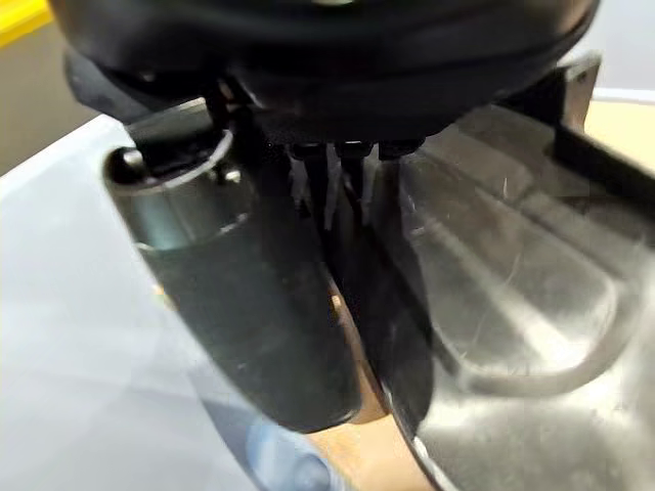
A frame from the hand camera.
How far is point (422, 132) from me, looking through this camera? Roughly is fine. 0.07 meters
If I'm looking through this camera, how far away is point (313, 333)? Roughly is fine. 0.08 meters
How far does point (264, 158) lie from the point of view of this shot? Roughly is fine. 0.06 meters
For point (20, 204) and point (597, 410), whose distance to the camera is larger? point (20, 204)
How far is point (409, 129) from where the picture was taken? Roughly is fine. 0.06 meters
What depth would a depth sensor at the camera report for point (594, 466)? Roughly is fine. 0.11 meters
how far away is point (264, 158) from point (594, 466)
Roughly is fine. 0.15 meters
How far apart are point (20, 204) and point (422, 132) in real space, point to point? Roughly is fine. 0.23 meters
